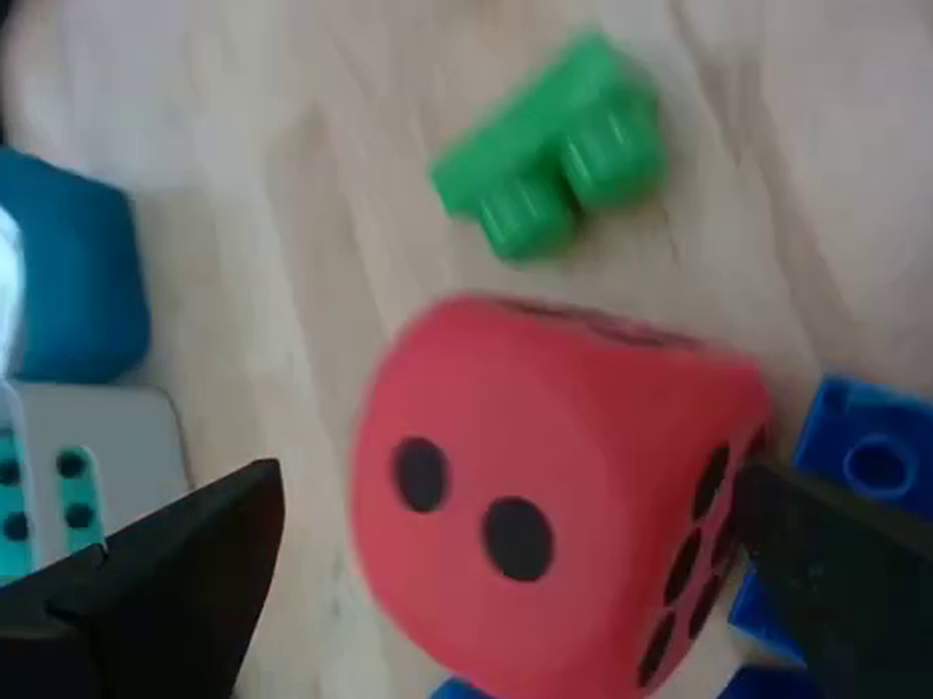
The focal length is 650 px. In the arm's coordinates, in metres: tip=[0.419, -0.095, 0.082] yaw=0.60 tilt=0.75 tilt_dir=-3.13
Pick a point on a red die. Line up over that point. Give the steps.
Red die: at (550, 498)
Where the gripper would land: (550, 469)
Error right in the picture ≈ 0.000 m
Error up in the picture ≈ -0.006 m
Picture right, in the arm's axes = (cos(yaw), sin(yaw)) = (cos(0.60), sin(0.60)) = (0.825, 0.565)
Picture up, in the arm's axes = (-sin(yaw), cos(yaw)) = (-0.565, 0.825)
Move = error right × picture right + error up × picture up = 0.000 × (0.825, 0.565) + (-0.006) × (-0.565, 0.825) = (0.003, -0.005) m
Target = tip + move = (0.419, -0.095) + (0.003, -0.005) = (0.422, -0.100) m
Length of the move = √(0.003² + (-0.005)²) = 0.006 m
Already lined up (within 0.02 m)? 0.006 < 0.02, so yes
